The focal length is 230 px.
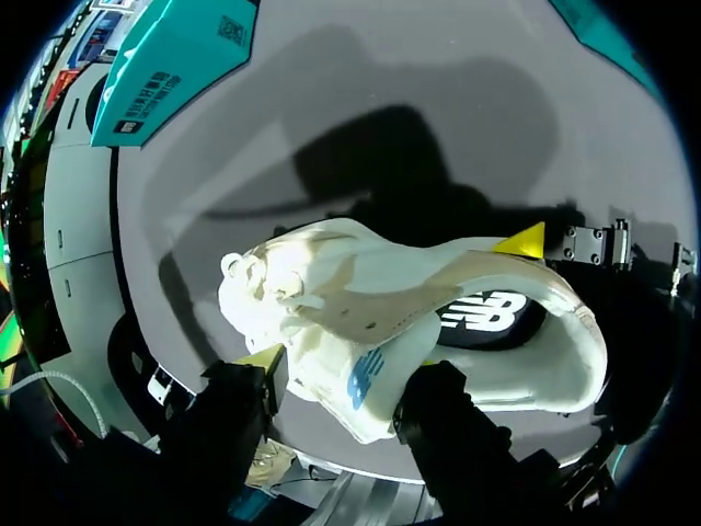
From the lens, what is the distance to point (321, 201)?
0.195 meters

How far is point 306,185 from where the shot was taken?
0.197 meters

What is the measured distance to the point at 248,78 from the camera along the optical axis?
192 mm

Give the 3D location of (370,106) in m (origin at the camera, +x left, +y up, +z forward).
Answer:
(-0.023, 0.128, 0.159)

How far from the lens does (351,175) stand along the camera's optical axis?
0.590 ft

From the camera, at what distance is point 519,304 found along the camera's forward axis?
0.373ft

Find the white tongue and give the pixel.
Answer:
[355, 372]

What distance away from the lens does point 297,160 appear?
19.4cm

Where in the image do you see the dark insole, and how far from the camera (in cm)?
[486,318], 12.5 cm

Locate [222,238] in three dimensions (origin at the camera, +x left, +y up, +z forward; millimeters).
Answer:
(144, 29, 252)

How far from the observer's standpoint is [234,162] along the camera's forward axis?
0.727ft

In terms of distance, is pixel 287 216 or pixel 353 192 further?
pixel 287 216

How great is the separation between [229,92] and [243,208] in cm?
16.0

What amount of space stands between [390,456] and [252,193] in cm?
38.9

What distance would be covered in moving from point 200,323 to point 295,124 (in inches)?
12.89

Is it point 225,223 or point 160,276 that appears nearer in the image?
point 225,223

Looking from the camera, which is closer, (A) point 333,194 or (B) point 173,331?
(A) point 333,194

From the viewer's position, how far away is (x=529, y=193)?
0.421 feet

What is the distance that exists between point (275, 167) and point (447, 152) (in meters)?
0.154
